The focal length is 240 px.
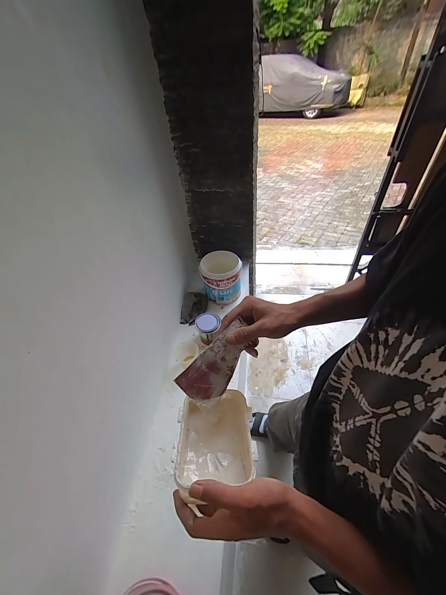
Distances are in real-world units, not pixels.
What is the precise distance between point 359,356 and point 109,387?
0.817 meters

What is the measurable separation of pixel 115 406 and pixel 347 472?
75.4 centimetres

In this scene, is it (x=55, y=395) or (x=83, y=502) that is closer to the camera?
(x=83, y=502)

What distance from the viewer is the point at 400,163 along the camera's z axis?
130.0 cm

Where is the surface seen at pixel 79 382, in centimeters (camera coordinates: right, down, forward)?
(-48.7, 28.9, 80.2)

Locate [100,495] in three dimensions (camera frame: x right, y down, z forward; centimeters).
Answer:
(-34.2, 55.2, 65.7)

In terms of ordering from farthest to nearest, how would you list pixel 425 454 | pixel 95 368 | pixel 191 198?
1. pixel 191 198
2. pixel 95 368
3. pixel 425 454

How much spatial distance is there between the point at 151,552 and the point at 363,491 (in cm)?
62.4

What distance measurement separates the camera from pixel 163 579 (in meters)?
0.542

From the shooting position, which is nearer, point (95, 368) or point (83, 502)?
point (83, 502)

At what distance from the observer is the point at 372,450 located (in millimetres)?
238

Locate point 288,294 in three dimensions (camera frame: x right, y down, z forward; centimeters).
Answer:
(54.1, -2.9, 195.6)

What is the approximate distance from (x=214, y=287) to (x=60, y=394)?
663 mm

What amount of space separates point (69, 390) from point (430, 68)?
1.988m

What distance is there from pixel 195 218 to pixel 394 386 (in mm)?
1083

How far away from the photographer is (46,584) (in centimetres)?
54.7

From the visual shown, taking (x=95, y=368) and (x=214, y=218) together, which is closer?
(x=95, y=368)

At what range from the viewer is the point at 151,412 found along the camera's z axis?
31.51 inches

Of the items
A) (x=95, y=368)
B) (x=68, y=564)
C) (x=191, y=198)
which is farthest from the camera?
(x=191, y=198)

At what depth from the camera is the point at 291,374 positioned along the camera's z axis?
1447 mm

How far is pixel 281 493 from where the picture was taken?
254mm

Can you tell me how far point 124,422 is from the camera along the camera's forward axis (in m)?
0.775

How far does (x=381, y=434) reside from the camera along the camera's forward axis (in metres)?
0.230
